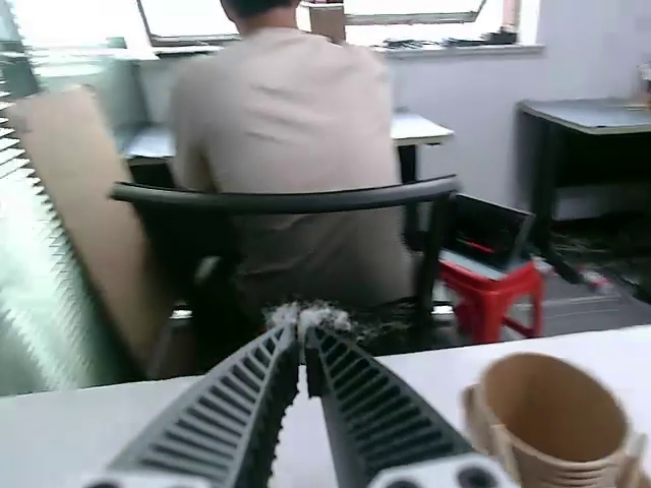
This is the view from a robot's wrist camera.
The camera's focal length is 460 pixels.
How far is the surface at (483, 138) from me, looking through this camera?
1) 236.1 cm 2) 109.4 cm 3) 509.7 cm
1
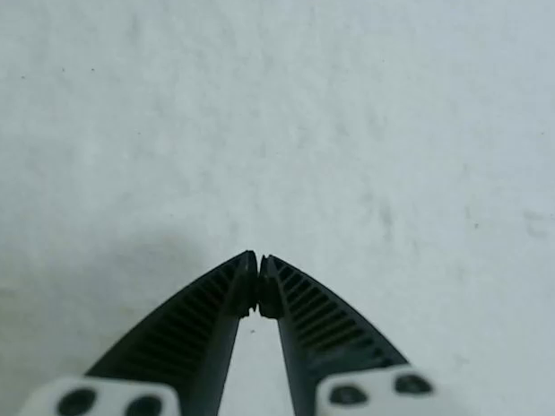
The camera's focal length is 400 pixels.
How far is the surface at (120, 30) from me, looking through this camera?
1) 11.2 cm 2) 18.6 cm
2
